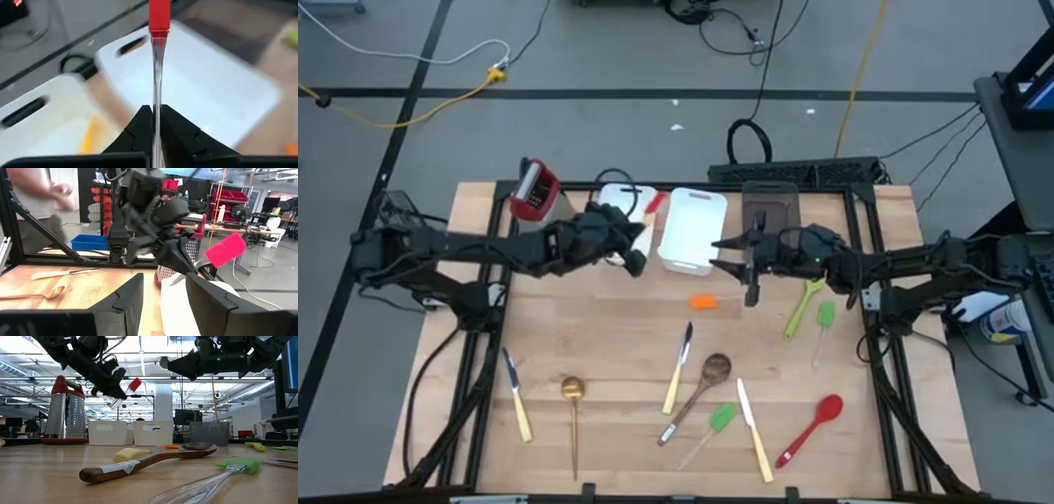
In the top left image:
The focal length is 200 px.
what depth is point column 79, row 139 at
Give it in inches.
Looks like 10.3 in.
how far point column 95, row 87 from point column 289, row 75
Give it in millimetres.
Roughly 328 mm.
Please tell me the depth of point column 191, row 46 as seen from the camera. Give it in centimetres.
Depth: 30.3 cm.
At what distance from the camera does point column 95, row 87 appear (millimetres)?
326 mm from the camera.
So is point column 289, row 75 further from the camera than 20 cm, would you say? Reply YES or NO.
YES
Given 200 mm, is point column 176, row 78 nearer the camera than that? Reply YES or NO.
NO
